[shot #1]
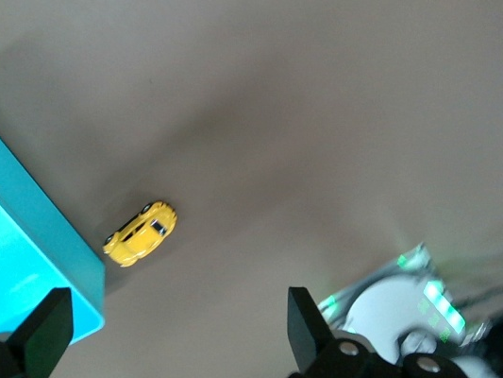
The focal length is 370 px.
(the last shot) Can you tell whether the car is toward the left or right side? left
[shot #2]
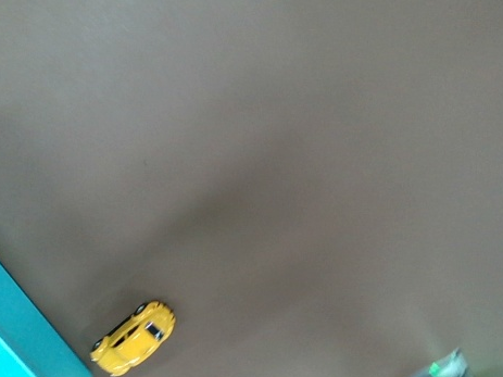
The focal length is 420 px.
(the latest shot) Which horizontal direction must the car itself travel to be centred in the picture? right
